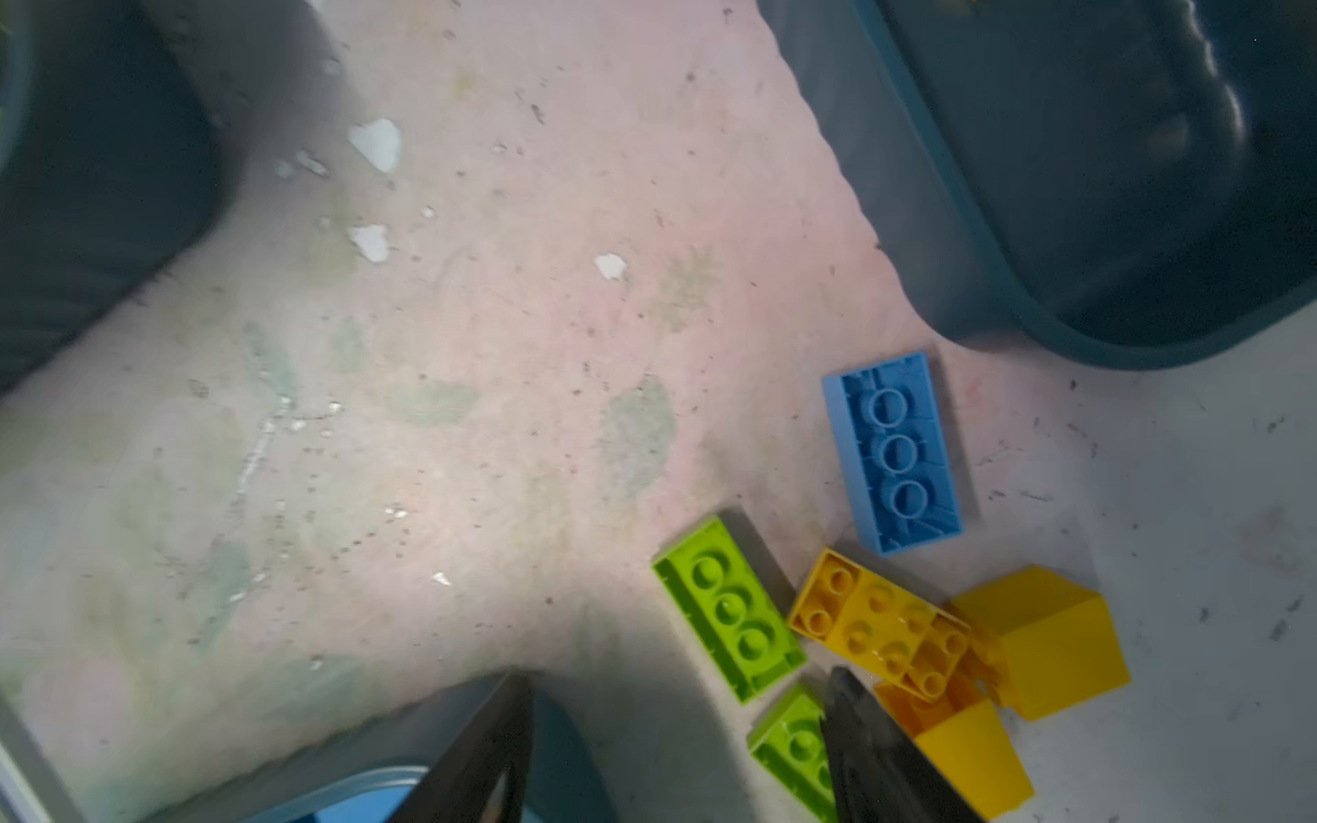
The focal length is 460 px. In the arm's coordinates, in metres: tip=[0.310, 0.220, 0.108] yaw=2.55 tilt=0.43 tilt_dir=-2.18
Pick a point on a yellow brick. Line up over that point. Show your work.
Yellow brick: pixel (1045, 658)
Going straight down, the gripper lands at: (660, 563)
Gap right in the picture ≈ 0.134 m
Gap up in the picture ≈ -0.027 m
Picture right, in the arm's axes = (cos(yaw), sin(yaw)) = (cos(2.55), sin(2.55)) = (-0.830, 0.558)
Picture up, in the arm's axes = (-sin(yaw), cos(yaw)) = (-0.558, -0.830)
Move = gap right · picture right + gap up · picture up = 0.134 · (-0.830, 0.558) + (-0.027) · (-0.558, -0.830) = (-0.096, 0.097) m
Target = tip + move = (0.310, 0.220) + (-0.096, 0.097) = (0.214, 0.317) m
Distance to move = √((-0.096)² + 0.097²) = 0.136 m
Lined up already (within 0.02 m)? 0.136 ≥ 0.02, so no
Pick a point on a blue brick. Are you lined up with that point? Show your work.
Blue brick: pixel (880, 398)
Going straight down, the gripper lands at: (660, 563)
Gap right in the picture ≈ 0.081 m
Gap up in the picture ≈ 0.058 m
Picture right, in the arm's axes = (cos(yaw), sin(yaw)) = (cos(2.55), sin(2.55)) = (-0.830, 0.558)
Picture up, in the arm's axes = (-sin(yaw), cos(yaw)) = (-0.558, -0.830)
Move = gap right · picture right + gap up · picture up = 0.081 · (-0.830, 0.558) + 0.058 · (-0.558, -0.830) = (-0.100, -0.003) m
Target = tip + move = (0.310, 0.220) + (-0.100, -0.003) = (0.210, 0.217) m
Distance to move = √((-0.100)² + (-0.003)²) = 0.100 m
Lined up (within 0.02 m)? 0.100 ≥ 0.02, so no
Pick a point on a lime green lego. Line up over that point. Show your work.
Lime green lego: pixel (706, 575)
Going straight down, the gripper lands at: (660, 563)
Gap right in the picture ≈ 0.017 m
Gap up in the picture ≈ -0.006 m
Picture right, in the arm's axes = (cos(yaw), sin(yaw)) = (cos(2.55), sin(2.55)) = (-0.830, 0.558)
Picture up, in the arm's axes = (-sin(yaw), cos(yaw)) = (-0.558, -0.830)
Move = gap right · picture right + gap up · picture up = 0.017 · (-0.830, 0.558) + (-0.006) · (-0.558, -0.830) = (-0.011, 0.014) m
Target = tip + move = (0.310, 0.220) + (-0.011, 0.014) = (0.299, 0.234) m
Distance to move = √((-0.011)² + 0.014²) = 0.018 m
Lined up already (within 0.02 m)? 0.018 < 0.02, so yes
